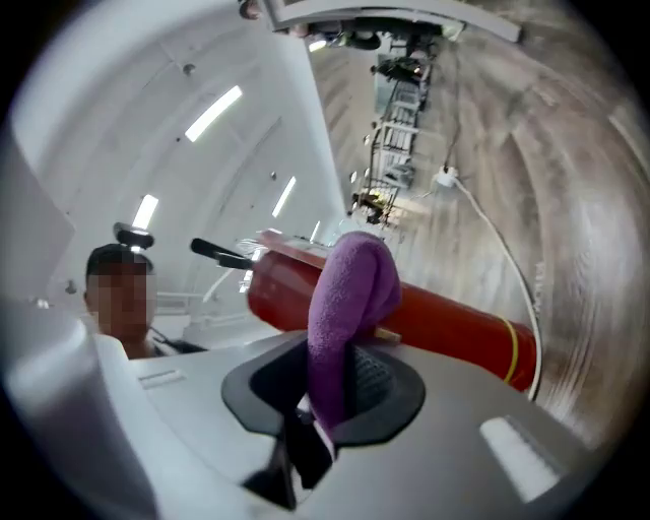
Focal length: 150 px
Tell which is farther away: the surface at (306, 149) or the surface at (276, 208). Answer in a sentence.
Comparing how far the surface at (306, 149) and the surface at (276, 208) are from the camera, the farther is the surface at (306, 149).
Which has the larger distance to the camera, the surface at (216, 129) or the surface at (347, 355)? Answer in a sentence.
In this photo, of the surface at (216, 129) and the surface at (347, 355), the more distant one is the surface at (216, 129).
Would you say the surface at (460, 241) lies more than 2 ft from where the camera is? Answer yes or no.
no
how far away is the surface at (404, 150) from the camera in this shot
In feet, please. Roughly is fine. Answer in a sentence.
The distance between the lens and the surface at (404, 150) is 10 ft.
